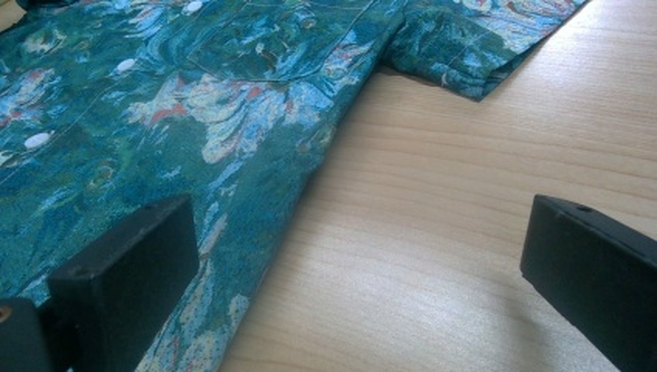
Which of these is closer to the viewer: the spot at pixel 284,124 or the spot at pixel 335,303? spot at pixel 335,303
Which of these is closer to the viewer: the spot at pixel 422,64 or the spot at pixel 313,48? spot at pixel 422,64
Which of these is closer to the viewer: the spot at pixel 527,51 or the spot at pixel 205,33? spot at pixel 527,51
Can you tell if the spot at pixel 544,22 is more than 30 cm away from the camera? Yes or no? No.
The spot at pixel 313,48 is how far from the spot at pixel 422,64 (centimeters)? 6.7
